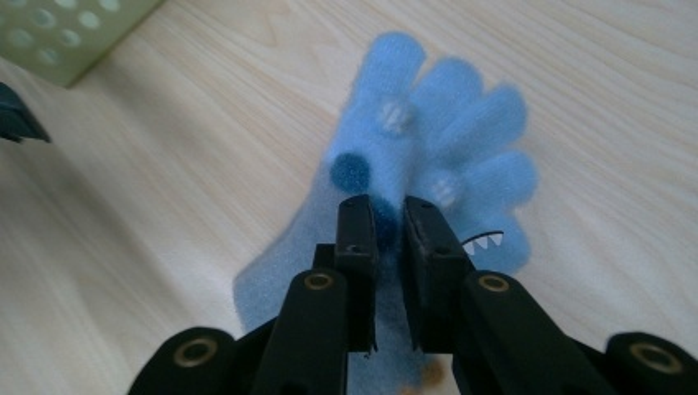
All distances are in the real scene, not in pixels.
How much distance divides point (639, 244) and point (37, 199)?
0.31 meters

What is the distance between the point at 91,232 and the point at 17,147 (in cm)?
8.2

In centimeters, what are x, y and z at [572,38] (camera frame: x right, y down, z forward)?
(11.4, -8.1, 18.0)

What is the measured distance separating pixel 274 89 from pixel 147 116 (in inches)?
3.07

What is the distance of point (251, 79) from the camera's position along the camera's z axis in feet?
0.67

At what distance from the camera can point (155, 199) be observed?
195 mm

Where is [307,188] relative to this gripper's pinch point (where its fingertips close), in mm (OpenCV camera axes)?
(-30, -13, 71)

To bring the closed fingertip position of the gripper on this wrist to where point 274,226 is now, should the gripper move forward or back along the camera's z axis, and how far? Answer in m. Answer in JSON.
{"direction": "forward", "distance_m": 0.069}

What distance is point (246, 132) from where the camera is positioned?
0.20 m

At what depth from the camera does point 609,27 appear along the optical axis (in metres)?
0.18

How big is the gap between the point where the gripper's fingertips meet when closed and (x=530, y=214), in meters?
0.09

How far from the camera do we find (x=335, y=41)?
201 millimetres

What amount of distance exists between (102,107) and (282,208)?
5.25 inches

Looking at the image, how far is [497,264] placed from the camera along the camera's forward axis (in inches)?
4.27

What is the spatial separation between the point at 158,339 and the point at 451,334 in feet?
0.54

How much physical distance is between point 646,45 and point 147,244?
27.2 centimetres

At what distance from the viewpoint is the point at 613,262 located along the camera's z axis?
15.4cm

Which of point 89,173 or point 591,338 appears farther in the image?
point 89,173

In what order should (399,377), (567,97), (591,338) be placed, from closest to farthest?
(399,377) < (591,338) < (567,97)

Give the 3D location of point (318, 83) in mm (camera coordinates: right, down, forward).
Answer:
(-16, -64, 197)

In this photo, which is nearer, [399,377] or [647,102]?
[399,377]

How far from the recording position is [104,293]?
7.33 inches

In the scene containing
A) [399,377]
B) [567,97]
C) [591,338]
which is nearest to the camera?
[399,377]

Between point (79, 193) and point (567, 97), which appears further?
point (79, 193)

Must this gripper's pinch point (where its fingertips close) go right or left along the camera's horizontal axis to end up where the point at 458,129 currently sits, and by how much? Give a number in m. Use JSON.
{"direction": "right", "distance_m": 0.023}

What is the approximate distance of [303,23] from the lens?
207 mm

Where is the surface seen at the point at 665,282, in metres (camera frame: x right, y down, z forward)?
(0.134, 0.035, 0.149)
